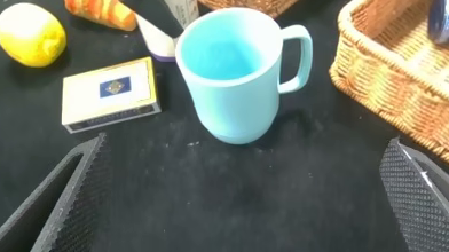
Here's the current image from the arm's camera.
Prompt: If the image were mirrored left-to-right, which side would the pale blue mug be on relative to the lemon, right or left?
Response: Left

Prompt: Of the lemon or the pale blue mug, which one would someone be wrong to call the one on the left in this photo?
Response: The pale blue mug

